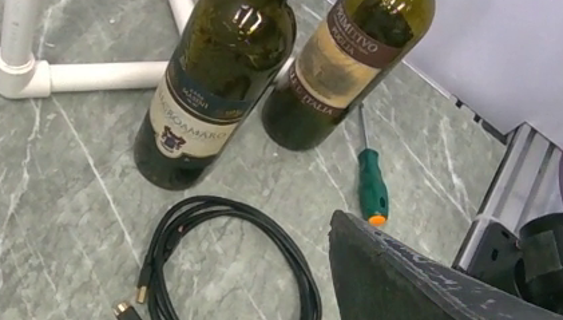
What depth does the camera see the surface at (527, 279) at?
about 20.9 inches
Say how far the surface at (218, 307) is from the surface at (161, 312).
about 2.1 inches
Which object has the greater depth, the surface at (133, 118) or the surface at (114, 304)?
the surface at (133, 118)
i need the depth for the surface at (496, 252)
about 25.6 inches
